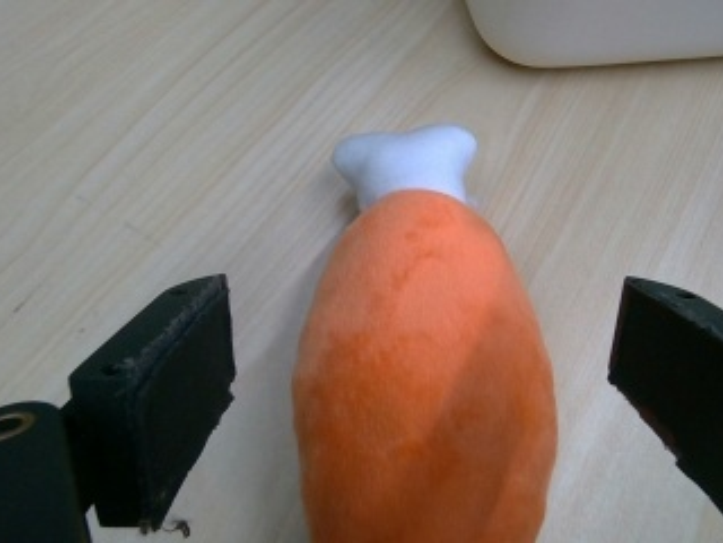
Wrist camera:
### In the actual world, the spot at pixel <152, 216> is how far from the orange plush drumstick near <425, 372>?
5.4 inches

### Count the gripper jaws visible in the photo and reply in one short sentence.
There are two gripper jaws visible.

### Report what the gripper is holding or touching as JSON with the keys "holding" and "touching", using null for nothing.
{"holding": null, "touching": null}

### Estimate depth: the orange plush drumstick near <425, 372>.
4.9 inches

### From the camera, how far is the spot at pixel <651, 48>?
8.5 inches

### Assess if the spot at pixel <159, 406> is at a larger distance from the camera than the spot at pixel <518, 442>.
No

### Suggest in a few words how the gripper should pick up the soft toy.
Squeeze gently around its sides.

